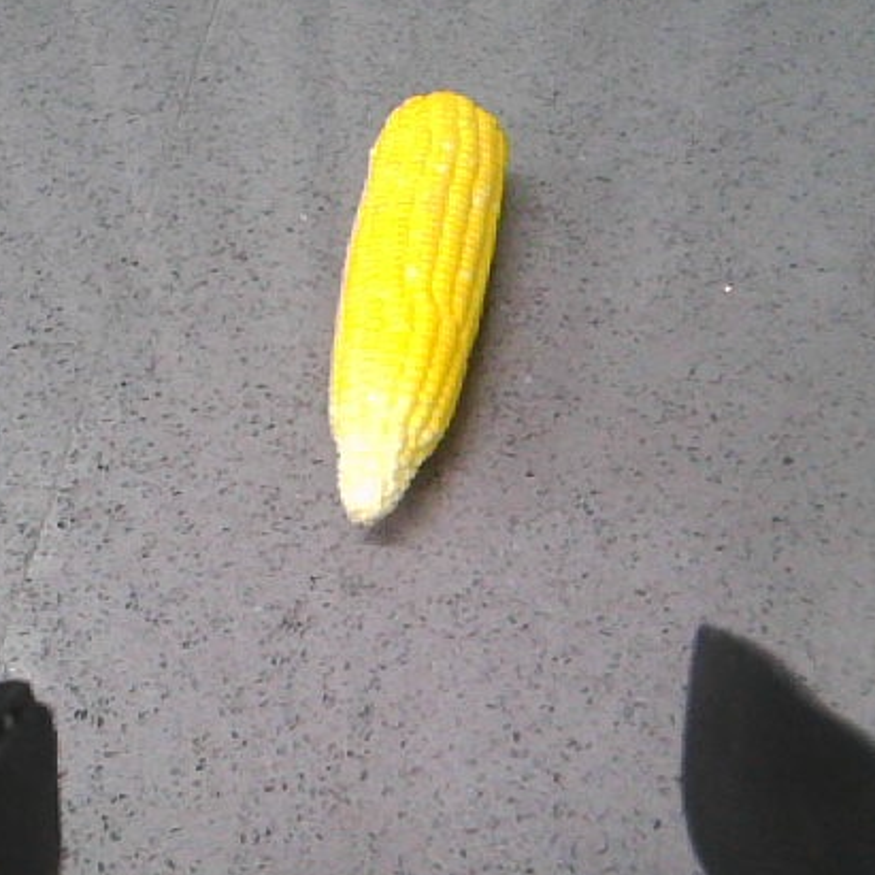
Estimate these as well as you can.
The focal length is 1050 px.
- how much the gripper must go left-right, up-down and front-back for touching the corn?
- Right by 13 millimeters, up by 6 millimeters, forward by 237 millimeters
